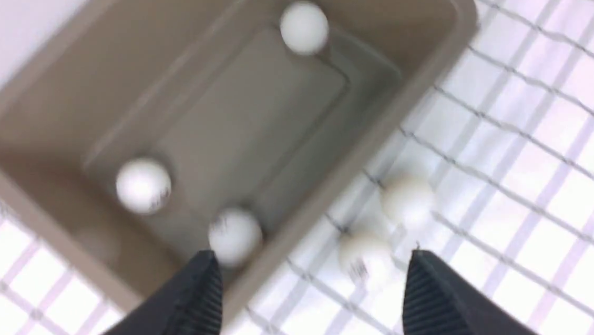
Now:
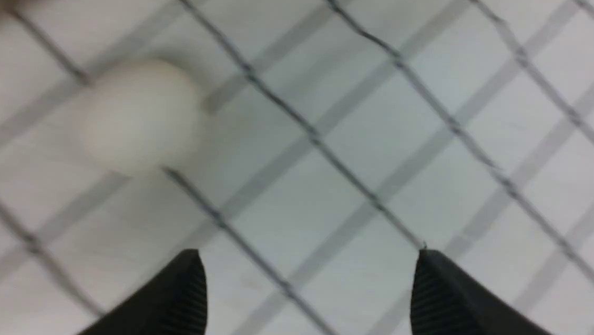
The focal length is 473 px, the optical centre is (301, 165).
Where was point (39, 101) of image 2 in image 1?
[358, 194]
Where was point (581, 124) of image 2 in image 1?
out of view
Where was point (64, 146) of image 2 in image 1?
[374, 212]
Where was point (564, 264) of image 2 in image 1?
out of view
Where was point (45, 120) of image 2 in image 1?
[363, 202]
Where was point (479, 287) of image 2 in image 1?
on the gripper
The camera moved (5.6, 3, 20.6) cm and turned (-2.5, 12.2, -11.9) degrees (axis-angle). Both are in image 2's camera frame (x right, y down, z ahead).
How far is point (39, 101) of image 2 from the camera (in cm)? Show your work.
Same point in image 1: (358, 194)
Lens distortion: small
Without the rotation = (358, 194) rotated by (2.5, -12.2, 11.9) degrees = (253, 174)
Disparity in x = 253 - 39 = 214 px
Pixels from centre = 253 - 301 = -48 px
Depth = (focal length * move right - pixels from centre * move ahead) / disparity = (473 * 5.6 - (-48) * 20.6) / 214 = (2648.8 - (-988.8)) / 214 = 3637.6 / 214 = 17.0 cm
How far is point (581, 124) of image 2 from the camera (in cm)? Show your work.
Same point in image 1: out of view, so can't triangulate
Depth by eye ≈ 21.7 cm
